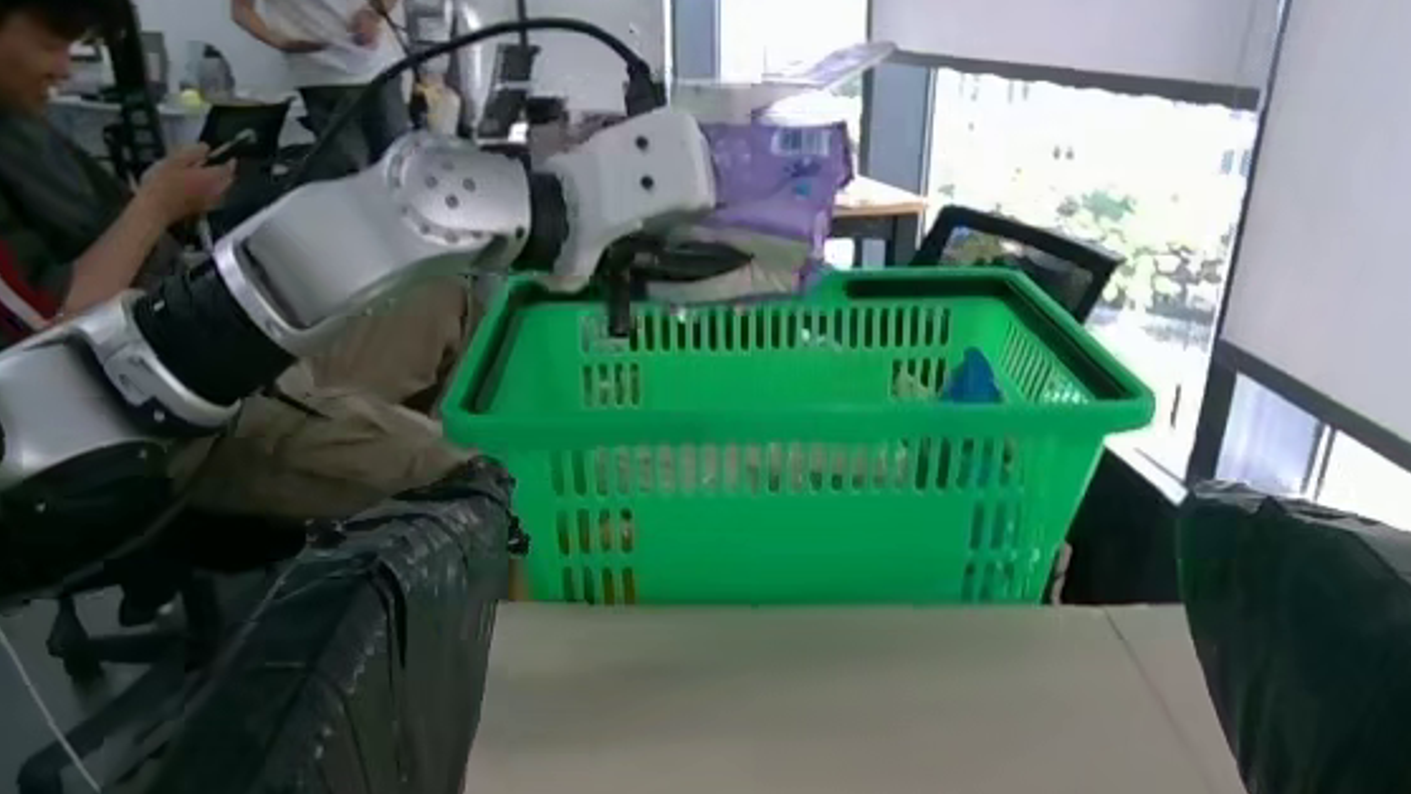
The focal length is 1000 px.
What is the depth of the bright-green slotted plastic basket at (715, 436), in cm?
55.6
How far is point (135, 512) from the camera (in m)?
0.400
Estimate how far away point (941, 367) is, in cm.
80.6
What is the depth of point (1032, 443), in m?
0.571
